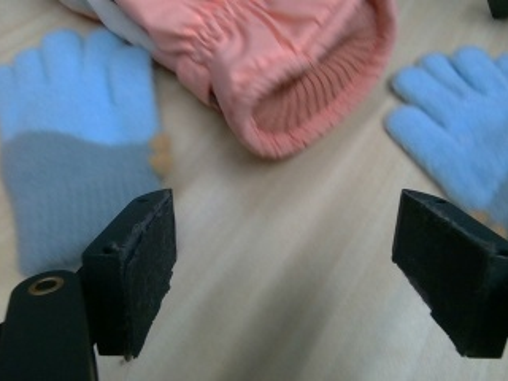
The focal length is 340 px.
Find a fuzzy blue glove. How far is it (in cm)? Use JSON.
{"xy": [69, 99], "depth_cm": 15.8}
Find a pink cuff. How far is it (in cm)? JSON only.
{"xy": [280, 59], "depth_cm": 12.1}
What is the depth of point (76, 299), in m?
0.06
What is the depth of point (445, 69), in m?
0.18
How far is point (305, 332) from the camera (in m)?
0.12
